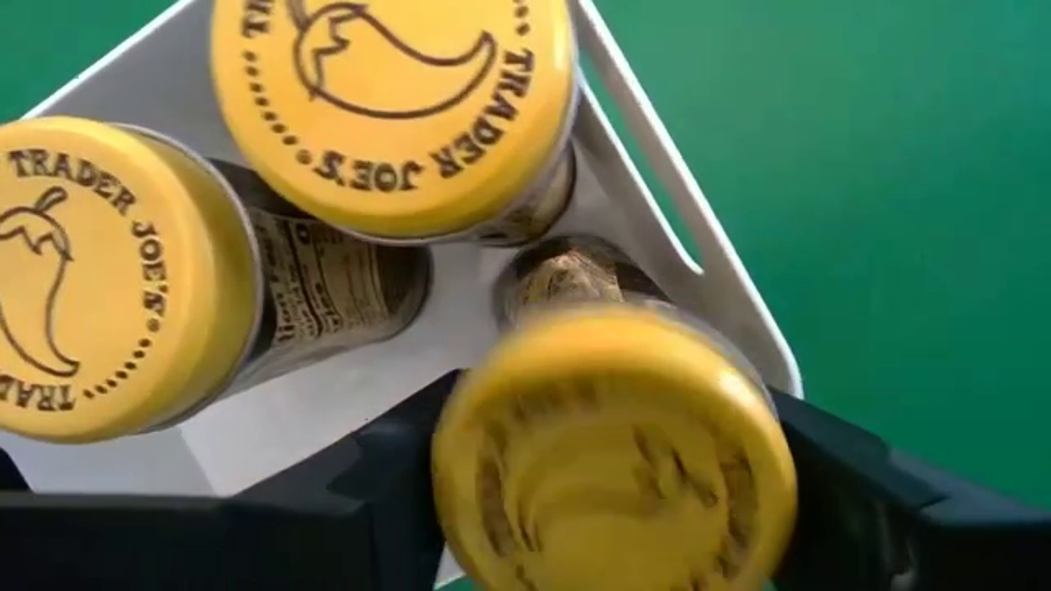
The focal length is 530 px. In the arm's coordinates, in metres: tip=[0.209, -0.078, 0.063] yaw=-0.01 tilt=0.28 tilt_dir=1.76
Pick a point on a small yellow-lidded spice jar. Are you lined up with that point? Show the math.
Small yellow-lidded spice jar: pixel (611, 447)
Going straight down, the gripper lands at: (579, 393)
Gap right in the image: about 0.003 m
Gap up in the image: about 0.003 m
Image right, in the arm's axes = (cos(yaw), sin(yaw)) = (cos(-0.01), sin(-0.01)) = (1.000, -0.010)
Image up, in the arm's axes = (-sin(yaw), cos(yaw)) = (0.010, 1.000)
Move = gap right * image right + gap up * image up = 0.003 * (1.000, -0.010) + 0.003 * (0.010, 1.000) = (0.003, 0.003) m
Goal = tip + move = (0.209, -0.078) + (0.003, 0.003) = (0.212, -0.075) m
Length of the move = sqrt(0.003^2 + 0.003^2) = 0.004 m
Lined up (within 0.02 m)? 0.004 < 0.02, so yes
